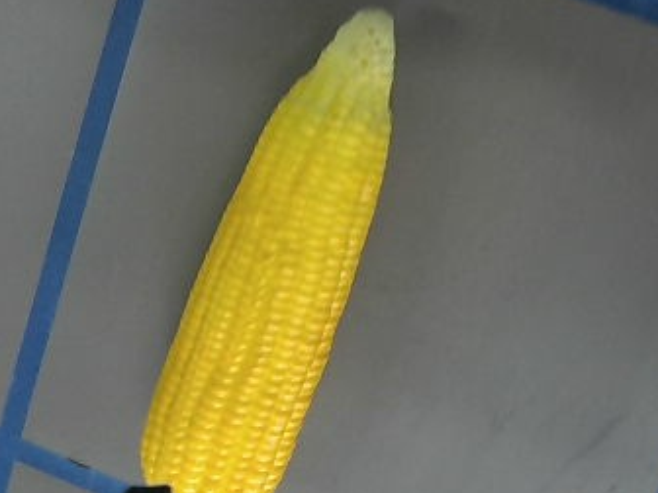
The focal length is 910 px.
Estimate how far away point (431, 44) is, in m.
0.306
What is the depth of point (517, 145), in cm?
30.7
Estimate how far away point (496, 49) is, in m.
0.303
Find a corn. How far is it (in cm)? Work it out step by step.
Location: (253, 343)
Opposite edges: (213, 240), (349, 289)
Apparent size = sqrt((349 - 213)^2 + (289 - 240)^2) = 145 px
Actual size: about 4.7 cm
Depth = focal length * actual size / apparent size = 910 * 4.7 / 145 = 29.5 cm
